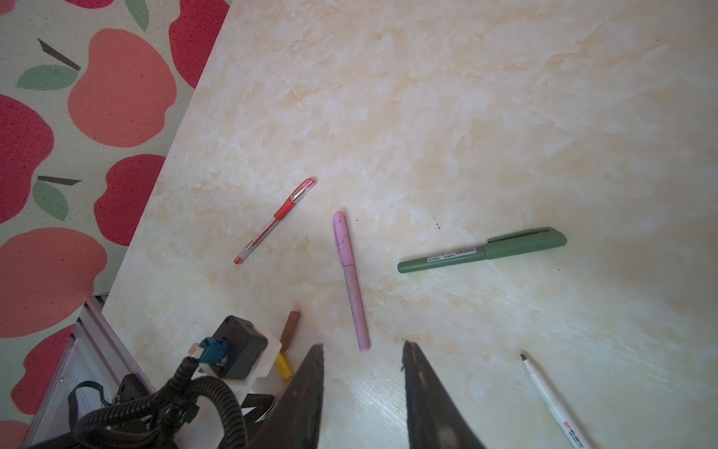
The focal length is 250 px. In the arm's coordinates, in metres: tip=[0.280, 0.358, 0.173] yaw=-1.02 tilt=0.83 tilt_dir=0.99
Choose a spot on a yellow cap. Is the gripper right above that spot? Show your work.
Yellow cap: pixel (282, 365)
Spot straight below the gripper: (431, 315)
Gap right in the picture: about -0.162 m
Gap up in the picture: about -0.054 m
Picture right, in the arm's axes = (cos(yaw), sin(yaw)) = (cos(-1.02), sin(-1.02)) = (0.523, -0.852)
Picture up, in the arm's axes = (-sin(yaw), cos(yaw)) = (0.852, 0.523)
Move = gap right * picture right + gap up * picture up = -0.162 * (0.523, -0.852) + (-0.054) * (0.852, 0.523) = (-0.131, 0.110) m
New position = tip + move = (0.280, 0.358) + (-0.131, 0.110) = (0.149, 0.468) m
Length of the move = sqrt((-0.131)^2 + 0.110^2) = 0.171 m
Lined up (within 0.02 m)? 0.171 >= 0.02, so no
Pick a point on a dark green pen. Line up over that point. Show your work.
Dark green pen: pixel (522, 242)
Spot straight below the gripper: (431, 315)
Gap right in the picture: about 0.079 m
Gap up in the picture: about 0.057 m
Picture right, in the arm's axes = (cos(yaw), sin(yaw)) = (cos(-1.02), sin(-1.02)) = (0.523, -0.852)
Picture up, in the arm's axes = (-sin(yaw), cos(yaw)) = (0.852, 0.523)
Move = gap right * picture right + gap up * picture up = 0.079 * (0.523, -0.852) + 0.057 * (0.852, 0.523) = (0.090, -0.037) m
New position = tip + move = (0.280, 0.358) + (0.090, -0.037) = (0.370, 0.321) m
Length of the move = sqrt(0.090^2 + (-0.037)^2) = 0.097 m
Already lined up (within 0.02 m)? 0.097 >= 0.02, so no
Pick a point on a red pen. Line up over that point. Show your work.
Red pen: pixel (307, 184)
Spot straight below the gripper: (431, 315)
Gap right in the picture: about -0.140 m
Gap up in the picture: about 0.140 m
Picture right, in the arm's axes = (cos(yaw), sin(yaw)) = (cos(-1.02), sin(-1.02)) = (0.523, -0.852)
Picture up, in the arm's axes = (-sin(yaw), cos(yaw)) = (0.852, 0.523)
Move = gap right * picture right + gap up * picture up = -0.140 * (0.523, -0.852) + 0.140 * (0.852, 0.523) = (0.046, 0.193) m
New position = tip + move = (0.280, 0.358) + (0.046, 0.193) = (0.326, 0.551) m
Length of the move = sqrt(0.046^2 + 0.193^2) = 0.198 m
Already lined up (within 0.02 m)? 0.198 >= 0.02, so no
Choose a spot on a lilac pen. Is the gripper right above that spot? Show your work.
Lilac pen: pixel (340, 220)
Spot straight below the gripper: (431, 315)
Gap right in the picture: about -0.090 m
Gap up in the picture: about 0.090 m
Picture right, in the arm's axes = (cos(yaw), sin(yaw)) = (cos(-1.02), sin(-1.02)) = (0.523, -0.852)
Picture up, in the arm's axes = (-sin(yaw), cos(yaw)) = (0.852, 0.523)
Move = gap right * picture right + gap up * picture up = -0.090 * (0.523, -0.852) + 0.090 * (0.852, 0.523) = (0.030, 0.124) m
New position = tip + move = (0.280, 0.358) + (0.030, 0.124) = (0.310, 0.482) m
Length of the move = sqrt(0.030^2 + 0.124^2) = 0.128 m
Lined up (within 0.02 m)? 0.128 >= 0.02, so no
